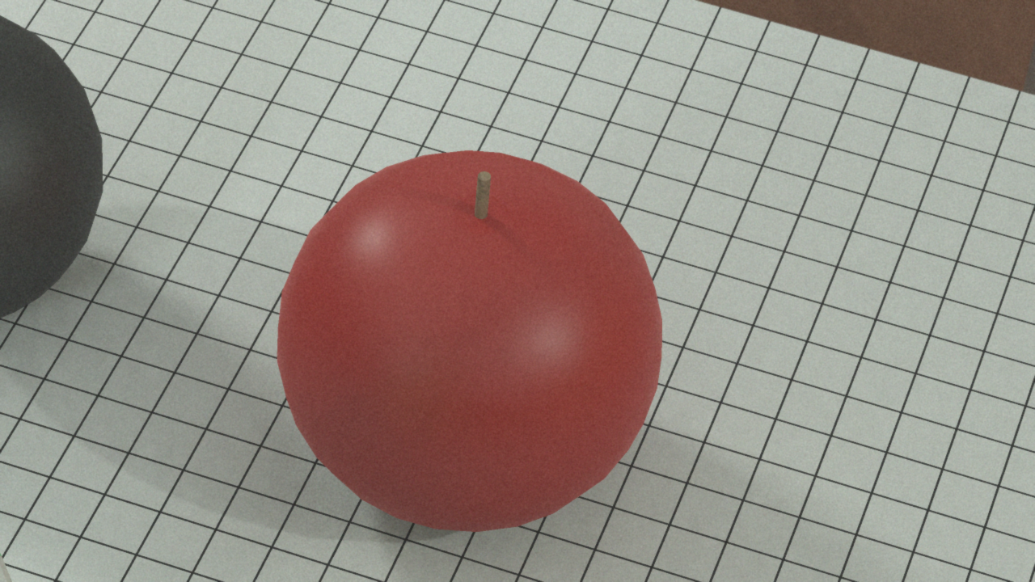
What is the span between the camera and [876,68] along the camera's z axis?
2.708 ft

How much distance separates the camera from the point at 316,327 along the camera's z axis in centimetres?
68.6

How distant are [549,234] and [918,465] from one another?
0.106 m

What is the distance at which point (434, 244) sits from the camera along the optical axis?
68.0 centimetres

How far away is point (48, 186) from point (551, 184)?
3.97 inches

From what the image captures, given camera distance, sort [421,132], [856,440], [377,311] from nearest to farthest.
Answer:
1. [377,311]
2. [856,440]
3. [421,132]

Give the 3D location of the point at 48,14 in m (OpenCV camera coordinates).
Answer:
(-0.106, -0.063, 0.818)

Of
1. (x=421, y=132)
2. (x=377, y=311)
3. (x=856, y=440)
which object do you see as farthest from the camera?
(x=421, y=132)

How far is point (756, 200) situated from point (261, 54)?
4.62 inches

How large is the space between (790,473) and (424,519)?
0.278 feet

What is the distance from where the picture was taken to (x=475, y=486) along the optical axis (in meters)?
0.684

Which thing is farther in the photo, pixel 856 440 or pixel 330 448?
pixel 856 440

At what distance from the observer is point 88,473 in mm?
725

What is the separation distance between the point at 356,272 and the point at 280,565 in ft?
0.220

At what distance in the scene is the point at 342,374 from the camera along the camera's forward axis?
26.80 inches

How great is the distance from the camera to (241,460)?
730mm

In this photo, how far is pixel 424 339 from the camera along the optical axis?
673 mm

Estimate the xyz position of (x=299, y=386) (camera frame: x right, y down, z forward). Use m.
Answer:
(-0.042, 0.018, 0.692)

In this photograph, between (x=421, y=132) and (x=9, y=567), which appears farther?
(x=421, y=132)

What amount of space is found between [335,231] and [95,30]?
0.146 metres

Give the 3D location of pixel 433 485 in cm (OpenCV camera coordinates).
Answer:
(-1.6, 3.7, 68.4)

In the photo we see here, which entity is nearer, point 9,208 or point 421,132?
point 9,208

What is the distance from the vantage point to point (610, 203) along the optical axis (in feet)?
2.588
